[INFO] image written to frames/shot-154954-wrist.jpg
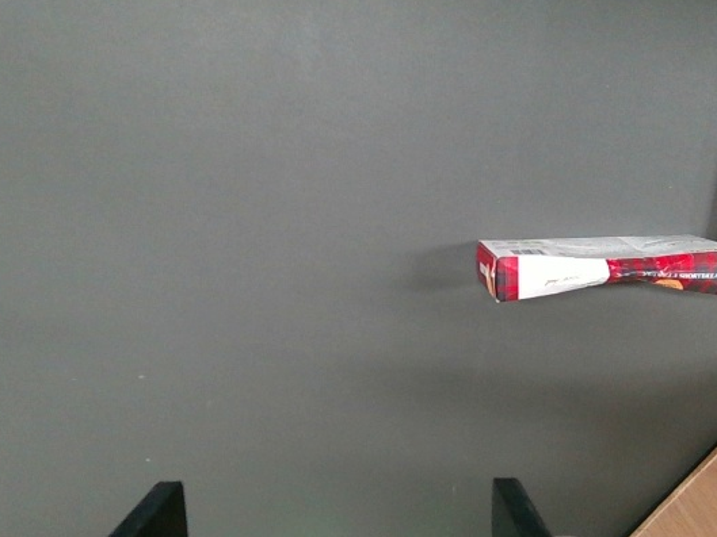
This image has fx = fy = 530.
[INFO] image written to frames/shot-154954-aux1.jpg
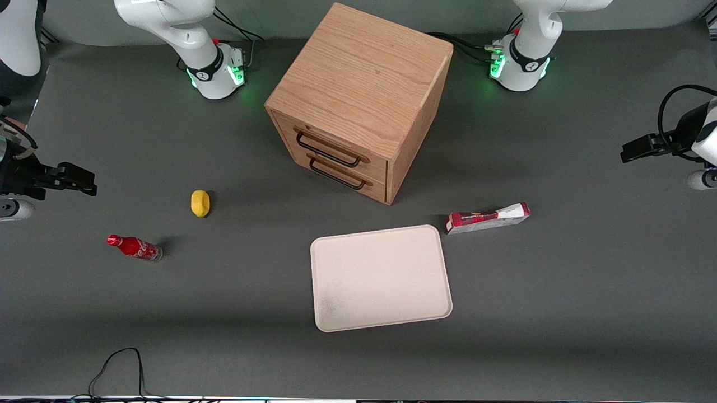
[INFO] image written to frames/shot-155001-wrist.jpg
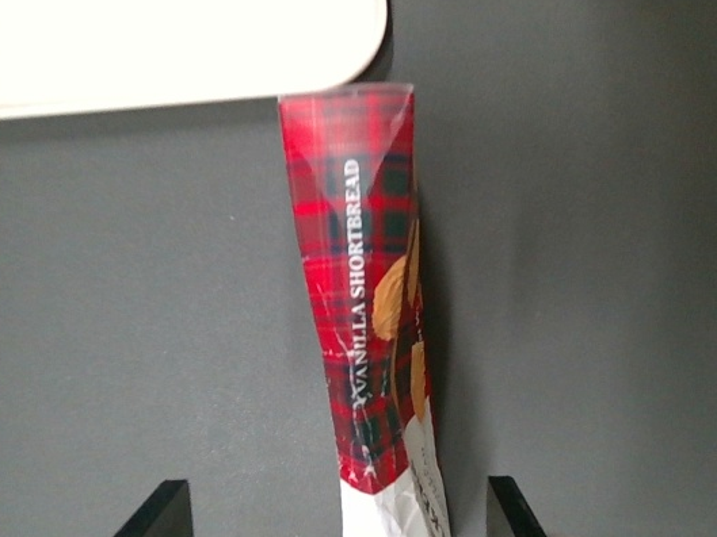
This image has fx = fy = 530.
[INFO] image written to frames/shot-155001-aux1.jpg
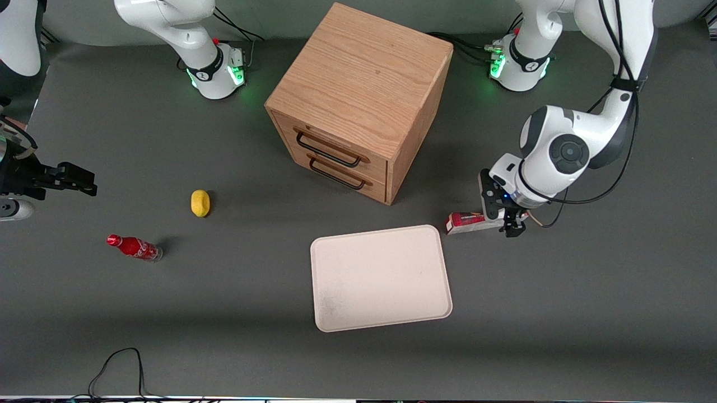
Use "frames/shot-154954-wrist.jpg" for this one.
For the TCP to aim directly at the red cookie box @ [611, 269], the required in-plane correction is 8.2 inches right and 1.8 inches up.
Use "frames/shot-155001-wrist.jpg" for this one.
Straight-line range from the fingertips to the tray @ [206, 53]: 8.1 inches.
